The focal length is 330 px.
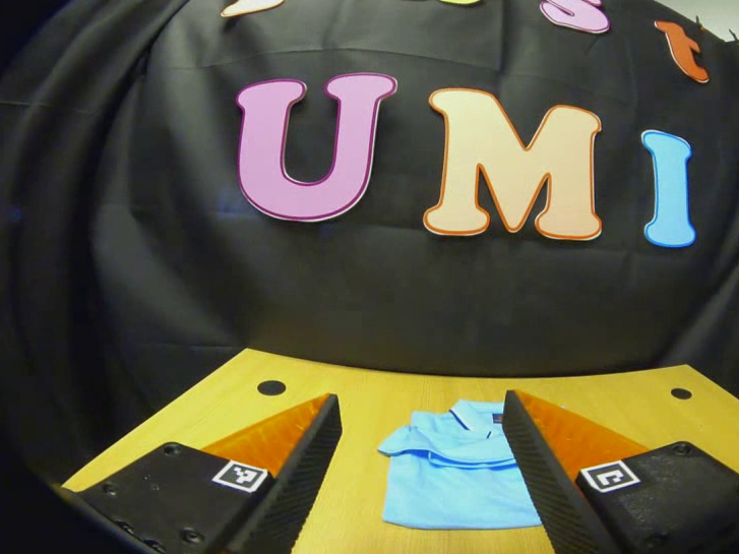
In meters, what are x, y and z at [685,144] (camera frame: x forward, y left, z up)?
(0.376, -0.644, 0.313)

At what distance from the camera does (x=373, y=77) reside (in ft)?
1.550

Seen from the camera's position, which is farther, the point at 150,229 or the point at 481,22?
the point at 150,229

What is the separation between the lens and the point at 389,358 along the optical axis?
0.616 metres

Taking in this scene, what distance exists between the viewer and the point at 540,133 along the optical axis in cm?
45.1

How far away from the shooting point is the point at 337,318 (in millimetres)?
609

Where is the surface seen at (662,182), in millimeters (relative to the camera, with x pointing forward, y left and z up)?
(415, -561, 207)

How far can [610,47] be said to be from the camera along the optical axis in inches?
14.60

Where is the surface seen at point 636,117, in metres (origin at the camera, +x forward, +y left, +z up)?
(0.400, -0.510, 0.359)

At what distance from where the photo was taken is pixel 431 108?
476 mm

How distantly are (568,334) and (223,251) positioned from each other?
709mm

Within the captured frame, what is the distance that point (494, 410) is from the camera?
461 millimetres

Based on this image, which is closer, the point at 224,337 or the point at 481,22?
the point at 481,22

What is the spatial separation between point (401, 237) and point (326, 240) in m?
0.131

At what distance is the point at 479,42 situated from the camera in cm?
43.0

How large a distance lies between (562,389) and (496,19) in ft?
2.783

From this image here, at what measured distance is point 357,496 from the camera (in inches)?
12.01

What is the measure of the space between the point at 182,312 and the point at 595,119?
958mm

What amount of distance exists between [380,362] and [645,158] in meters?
0.707

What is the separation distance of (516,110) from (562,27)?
29.4 cm
